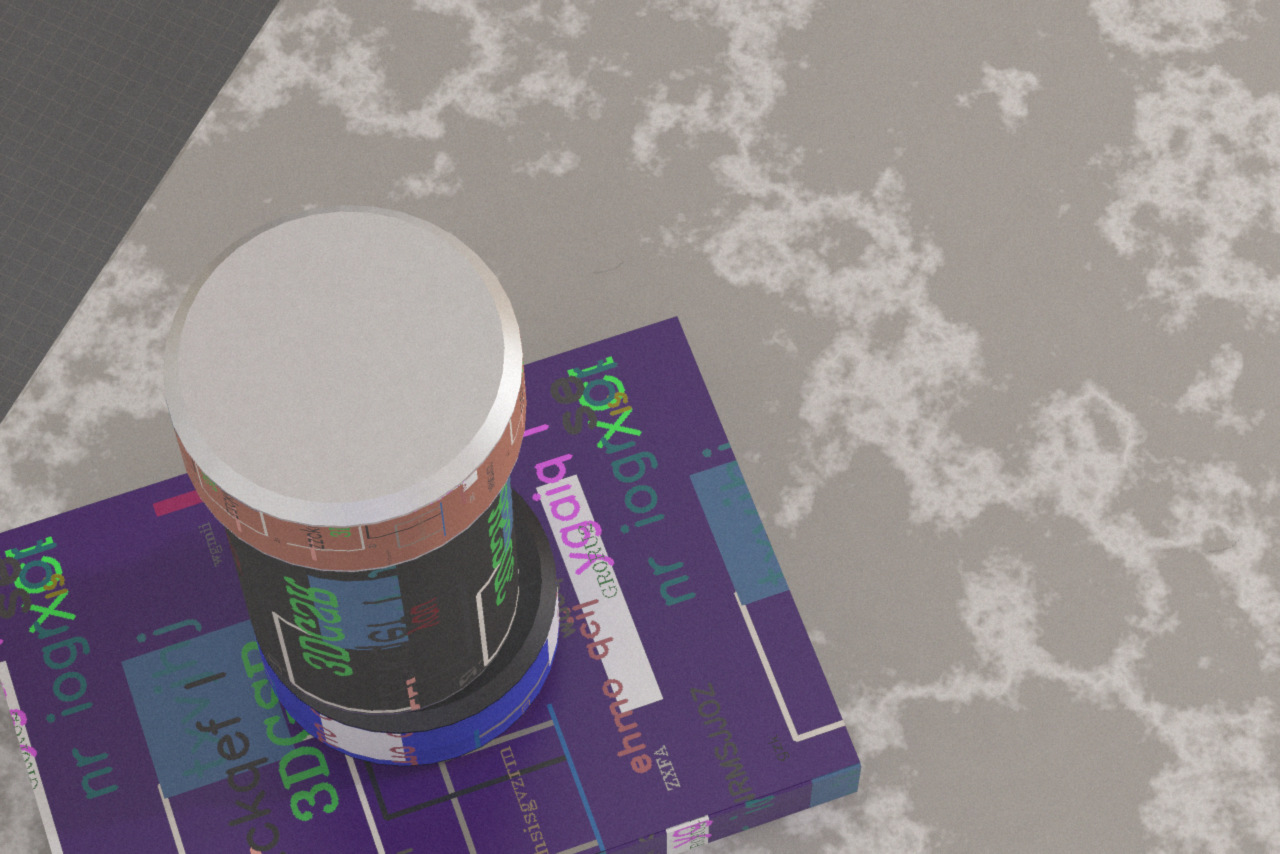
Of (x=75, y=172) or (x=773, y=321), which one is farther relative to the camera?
(x=75, y=172)

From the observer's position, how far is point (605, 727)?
3.099 ft

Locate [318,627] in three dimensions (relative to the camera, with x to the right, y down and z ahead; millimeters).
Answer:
(-81, 51, 853)

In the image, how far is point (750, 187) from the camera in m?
1.045

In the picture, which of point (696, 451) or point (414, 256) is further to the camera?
point (696, 451)

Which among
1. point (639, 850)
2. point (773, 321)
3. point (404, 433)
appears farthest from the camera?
point (773, 321)

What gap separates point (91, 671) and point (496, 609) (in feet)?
0.445

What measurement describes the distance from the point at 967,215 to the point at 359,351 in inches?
11.87

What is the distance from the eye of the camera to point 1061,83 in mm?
1061

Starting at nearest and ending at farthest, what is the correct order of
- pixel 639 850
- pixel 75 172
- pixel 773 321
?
pixel 639 850 → pixel 773 321 → pixel 75 172

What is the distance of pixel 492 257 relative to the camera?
103.4 cm

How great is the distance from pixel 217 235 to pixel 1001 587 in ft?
0.865

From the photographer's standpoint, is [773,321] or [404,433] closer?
[404,433]

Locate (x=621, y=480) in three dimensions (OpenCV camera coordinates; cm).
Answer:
(-0.5, 1.6, 97.7)

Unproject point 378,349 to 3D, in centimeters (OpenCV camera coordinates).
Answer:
(-6.2, -1.8, 79.4)

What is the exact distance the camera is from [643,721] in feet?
3.101

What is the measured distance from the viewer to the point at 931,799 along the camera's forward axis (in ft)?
3.144

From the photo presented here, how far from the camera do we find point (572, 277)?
1.031 metres

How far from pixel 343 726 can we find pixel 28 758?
95 millimetres

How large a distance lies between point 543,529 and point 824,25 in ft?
0.729

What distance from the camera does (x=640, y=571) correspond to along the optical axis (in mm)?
965

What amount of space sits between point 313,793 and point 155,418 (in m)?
0.139

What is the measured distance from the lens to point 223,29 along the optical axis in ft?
6.007
